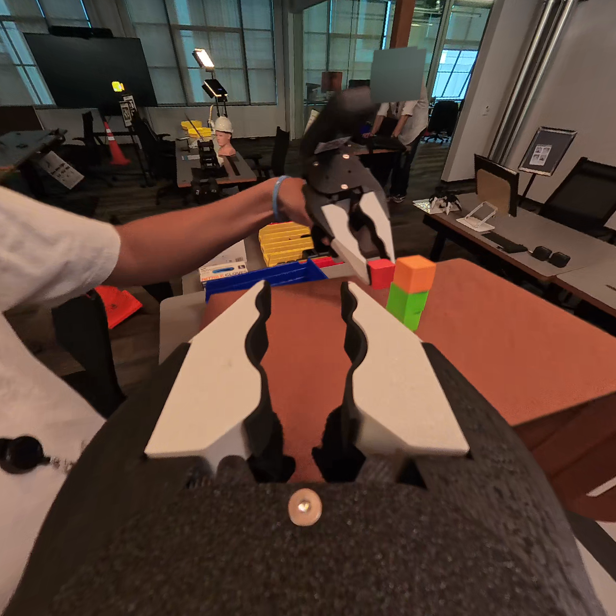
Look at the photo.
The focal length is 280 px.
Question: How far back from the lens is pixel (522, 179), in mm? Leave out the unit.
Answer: 4325

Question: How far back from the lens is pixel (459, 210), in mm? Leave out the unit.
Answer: 2237

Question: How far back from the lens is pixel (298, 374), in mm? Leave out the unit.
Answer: 231

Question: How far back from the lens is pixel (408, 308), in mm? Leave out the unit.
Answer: 267

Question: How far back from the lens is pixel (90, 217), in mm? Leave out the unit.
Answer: 3773

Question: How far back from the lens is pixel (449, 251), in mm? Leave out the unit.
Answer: 3189

